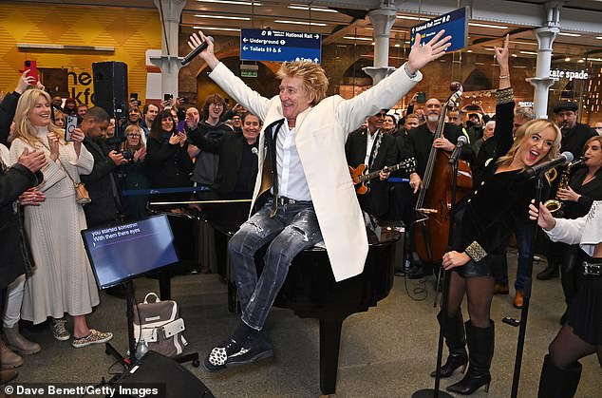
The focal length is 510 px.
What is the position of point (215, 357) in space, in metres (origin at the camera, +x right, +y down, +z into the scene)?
(-0.43, 0.79, 2.53)

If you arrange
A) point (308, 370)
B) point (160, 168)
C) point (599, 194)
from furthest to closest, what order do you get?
point (160, 168)
point (599, 194)
point (308, 370)

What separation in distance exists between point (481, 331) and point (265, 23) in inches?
454

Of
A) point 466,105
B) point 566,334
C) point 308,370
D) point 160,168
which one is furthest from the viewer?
point 466,105

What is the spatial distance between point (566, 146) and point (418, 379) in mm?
3725

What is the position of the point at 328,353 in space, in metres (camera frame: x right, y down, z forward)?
(0.15, 0.84, 2.76)

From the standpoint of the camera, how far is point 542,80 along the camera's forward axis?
42.2ft

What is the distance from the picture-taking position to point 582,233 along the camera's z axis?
2311mm

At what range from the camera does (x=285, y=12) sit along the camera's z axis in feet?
40.5

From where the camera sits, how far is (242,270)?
2639 mm

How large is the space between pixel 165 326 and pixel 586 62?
16.4 meters

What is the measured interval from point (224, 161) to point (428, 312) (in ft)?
7.51

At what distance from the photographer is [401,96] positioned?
236 cm

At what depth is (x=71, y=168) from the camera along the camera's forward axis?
11.6ft

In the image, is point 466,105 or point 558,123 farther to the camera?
point 466,105

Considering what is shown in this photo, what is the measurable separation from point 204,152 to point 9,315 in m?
2.40

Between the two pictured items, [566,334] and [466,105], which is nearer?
[566,334]

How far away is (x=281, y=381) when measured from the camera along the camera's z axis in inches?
125

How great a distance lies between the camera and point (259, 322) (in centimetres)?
255

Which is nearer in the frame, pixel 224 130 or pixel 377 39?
pixel 224 130

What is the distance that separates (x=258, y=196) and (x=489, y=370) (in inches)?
72.7

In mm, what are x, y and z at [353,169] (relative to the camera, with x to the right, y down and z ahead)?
(506, -283, 4898)

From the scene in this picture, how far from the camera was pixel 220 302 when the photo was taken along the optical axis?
4582mm
